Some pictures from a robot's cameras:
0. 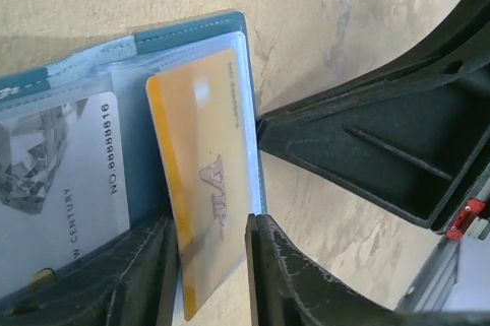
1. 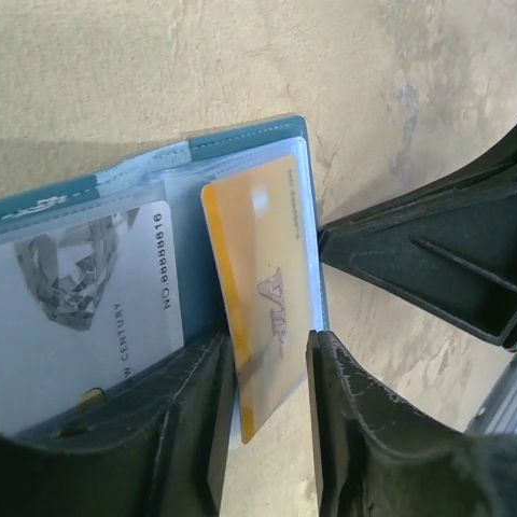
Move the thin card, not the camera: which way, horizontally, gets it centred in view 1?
Right.
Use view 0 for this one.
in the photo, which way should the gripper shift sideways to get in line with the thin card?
Left.
